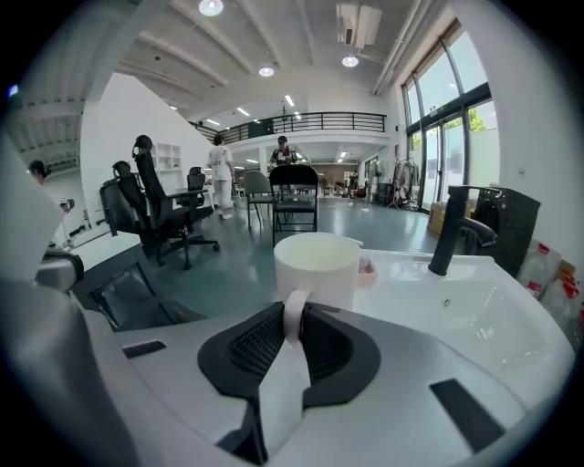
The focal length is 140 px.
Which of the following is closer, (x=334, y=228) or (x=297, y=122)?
(x=334, y=228)

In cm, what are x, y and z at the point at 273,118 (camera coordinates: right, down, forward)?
(-78.2, -469.0, 447.4)

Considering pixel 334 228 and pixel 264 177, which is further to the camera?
pixel 334 228

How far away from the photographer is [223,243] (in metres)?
1.521

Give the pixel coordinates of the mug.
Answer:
[316, 265]

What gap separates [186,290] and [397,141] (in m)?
6.148

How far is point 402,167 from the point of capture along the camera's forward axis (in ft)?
9.828

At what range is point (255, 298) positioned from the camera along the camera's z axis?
0.764 meters

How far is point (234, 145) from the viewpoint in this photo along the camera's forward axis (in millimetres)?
5095

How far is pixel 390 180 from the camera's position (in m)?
4.153

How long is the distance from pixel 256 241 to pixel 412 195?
433.5 cm

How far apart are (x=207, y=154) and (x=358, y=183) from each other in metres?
5.772

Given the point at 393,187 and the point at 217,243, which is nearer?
the point at 217,243

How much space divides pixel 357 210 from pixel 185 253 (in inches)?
134.47

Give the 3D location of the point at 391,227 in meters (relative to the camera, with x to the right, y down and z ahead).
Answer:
(1.575, -0.128, 1.913)

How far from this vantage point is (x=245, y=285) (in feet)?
2.852

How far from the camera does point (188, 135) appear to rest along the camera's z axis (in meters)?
2.589

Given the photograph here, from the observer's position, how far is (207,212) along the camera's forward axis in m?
1.198
